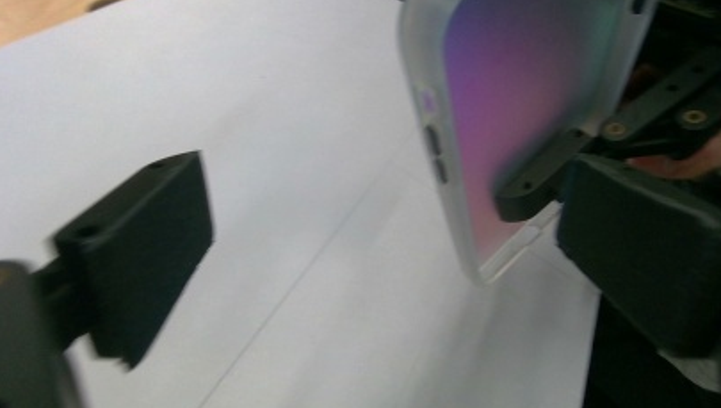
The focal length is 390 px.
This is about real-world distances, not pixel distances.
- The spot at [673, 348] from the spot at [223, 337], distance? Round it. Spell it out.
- Twenty-two centimetres.
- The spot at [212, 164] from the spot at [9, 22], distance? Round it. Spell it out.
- Twenty-five centimetres.
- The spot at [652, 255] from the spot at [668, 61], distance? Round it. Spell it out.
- Fourteen centimetres.
